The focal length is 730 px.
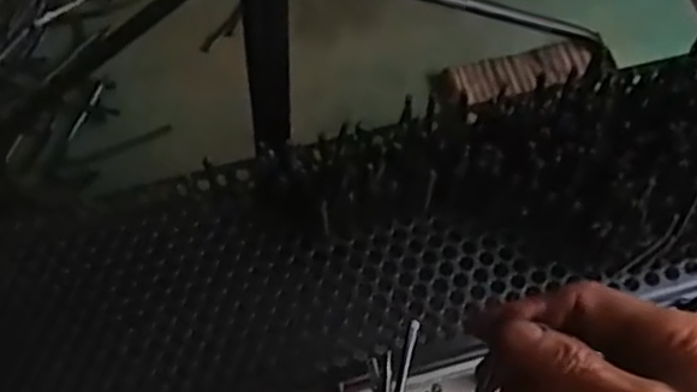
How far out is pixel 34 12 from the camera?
0.56 meters

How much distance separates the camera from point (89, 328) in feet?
1.23

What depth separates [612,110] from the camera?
1.362ft

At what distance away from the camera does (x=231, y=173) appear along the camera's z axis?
42.1 cm

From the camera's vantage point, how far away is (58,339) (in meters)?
0.37

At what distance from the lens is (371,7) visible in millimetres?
598

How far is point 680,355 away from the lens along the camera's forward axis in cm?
28.8

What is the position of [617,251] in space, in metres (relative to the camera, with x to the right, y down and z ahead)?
(0.140, 0.032, 0.398)

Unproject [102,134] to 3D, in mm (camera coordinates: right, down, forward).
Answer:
(-176, -42, 513)

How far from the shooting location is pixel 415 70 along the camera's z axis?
22.62 inches

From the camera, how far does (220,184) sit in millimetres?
416

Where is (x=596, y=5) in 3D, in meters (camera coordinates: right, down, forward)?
(0.186, -0.141, 0.598)
